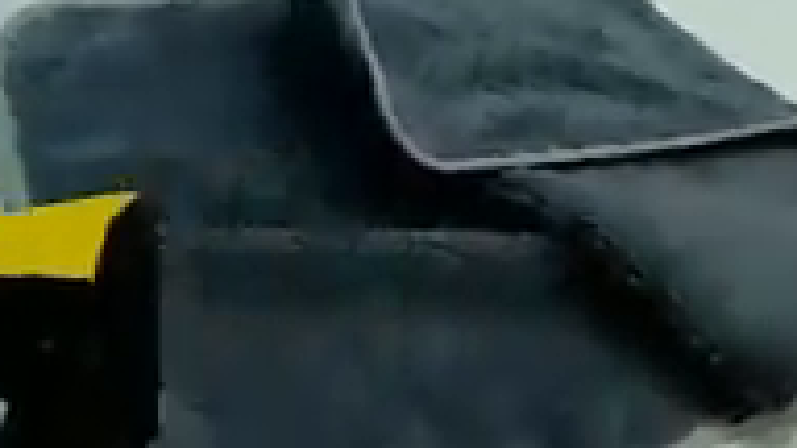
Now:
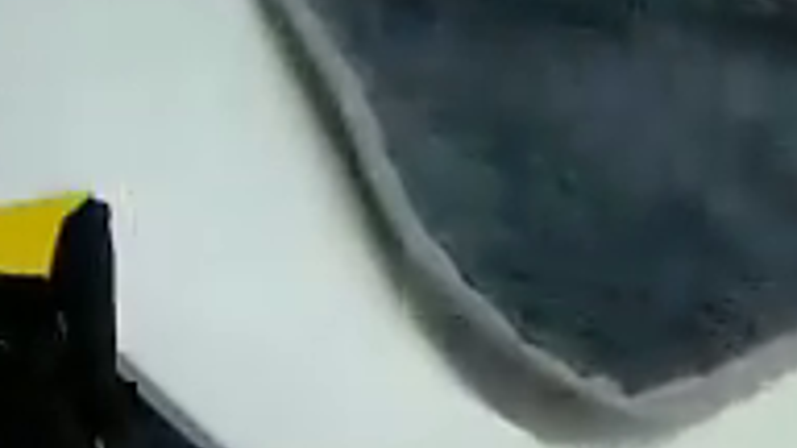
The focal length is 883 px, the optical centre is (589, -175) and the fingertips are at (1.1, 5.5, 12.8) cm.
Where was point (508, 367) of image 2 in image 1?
out of view
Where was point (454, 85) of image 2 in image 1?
[175, 345]
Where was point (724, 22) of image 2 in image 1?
[415, 283]
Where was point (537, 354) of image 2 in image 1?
out of view
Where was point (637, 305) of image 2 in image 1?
out of view
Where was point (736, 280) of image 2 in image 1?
out of view
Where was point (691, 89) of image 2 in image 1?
[382, 346]
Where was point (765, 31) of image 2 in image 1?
[456, 288]
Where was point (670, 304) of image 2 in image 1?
out of view
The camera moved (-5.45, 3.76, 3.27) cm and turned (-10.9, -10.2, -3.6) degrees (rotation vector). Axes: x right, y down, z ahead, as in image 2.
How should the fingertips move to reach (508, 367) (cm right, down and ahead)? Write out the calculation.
Same point in image 1: out of view, so can't triangulate
Depth ≈ 15.8 cm
Right of the camera ≈ -1.7 cm
Down from the camera ≈ 11.3 cm
From the fingertips = (right, down, depth) − fingertips = (-1.7, 11.3, 15.8) − (1.1, 5.5, 12.8) = (-2.8, 5.8, 3.0) cm
Between the fingers? no
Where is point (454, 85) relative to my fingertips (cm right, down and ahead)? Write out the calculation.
Same point in image 1: (175, 345)
Lens distortion: too large to triangulate
Depth ≈ 21.5 cm
Right of the camera ≈ -3.4 cm
Down from the camera ≈ 6.6 cm
From the fingertips = (right, down, depth) − fingertips = (-3.4, 6.6, 21.5) − (1.1, 5.5, 12.8) = (-4.5, 1.1, 8.7) cm
Between the fingers? no
